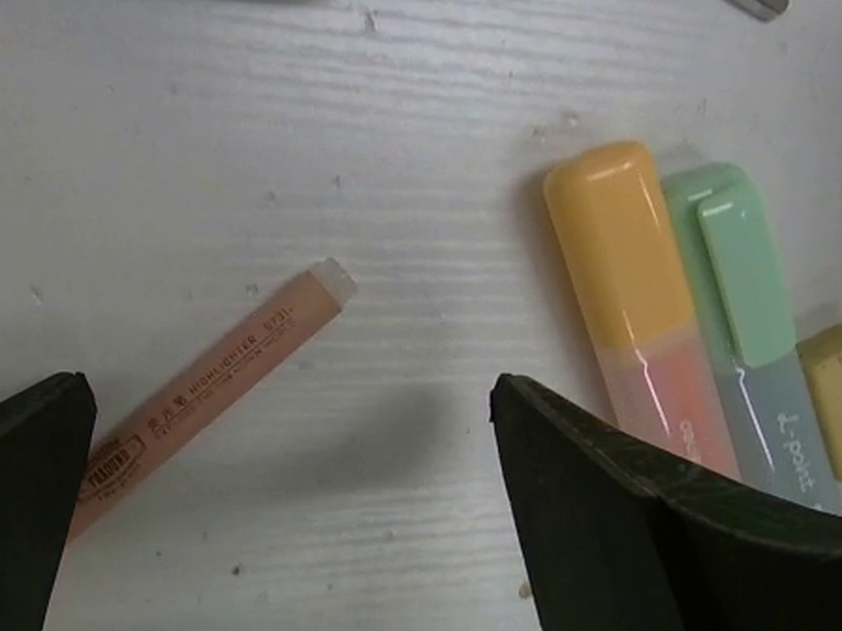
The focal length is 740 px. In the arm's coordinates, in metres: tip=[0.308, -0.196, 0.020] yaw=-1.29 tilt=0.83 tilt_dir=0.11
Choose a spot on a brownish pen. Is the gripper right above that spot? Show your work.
Brownish pen: pixel (311, 299)
Where the gripper would land: (283, 380)
Offset right in the image ≈ 0.006 m
Offset up in the image ≈ 0.018 m
Image right, in the arm's axes = (cos(yaw), sin(yaw)) = (cos(-1.29), sin(-1.29)) = (0.277, -0.961)
Image up, in the arm's axes = (-sin(yaw), cos(yaw)) = (0.961, 0.277)
Move = offset right · image right + offset up · image up = 0.006 · (0.277, -0.961) + 0.018 · (0.961, 0.277) = (0.019, -0.001) m
Target = tip + move = (0.308, -0.196) + (0.019, -0.001) = (0.327, -0.197) m
Length of the move = √(0.019² + (-0.001)²) = 0.019 m
Lined up (within 0.02 m)? 0.019 < 0.02, so yes
